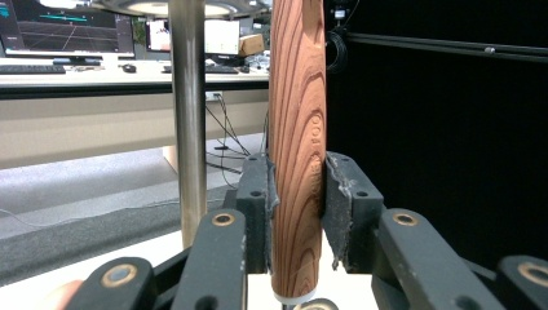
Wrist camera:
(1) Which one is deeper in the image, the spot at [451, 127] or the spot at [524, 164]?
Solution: the spot at [451, 127]
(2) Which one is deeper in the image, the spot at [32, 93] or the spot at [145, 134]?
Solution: the spot at [145, 134]
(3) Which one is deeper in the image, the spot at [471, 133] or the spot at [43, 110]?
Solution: the spot at [43, 110]
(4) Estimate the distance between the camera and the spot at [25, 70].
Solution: 132 centimeters
